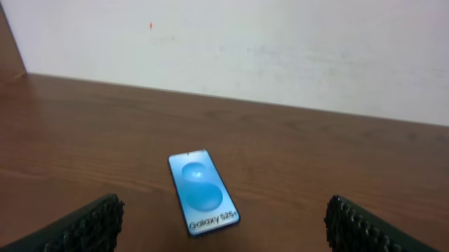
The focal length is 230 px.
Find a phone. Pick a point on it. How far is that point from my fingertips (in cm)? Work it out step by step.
Where the fingertips would meet: at (223, 206), depth ≈ 9.5 cm
Phone: at (208, 206), depth ≈ 32.5 cm
Forward = object depth - fingertip depth = 32.5 - 9.5 = 23.0 cm
Right of the fingertips ≈ -2.5 cm
Down from the fingertips ≈ 8.1 cm
Total distance = √(forward² + right² + down²) = √(23.0² + (-2.5)² + 8.1²) = 24.5 cm
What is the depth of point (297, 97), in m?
0.626
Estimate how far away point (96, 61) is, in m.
0.592
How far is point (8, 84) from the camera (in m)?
0.551
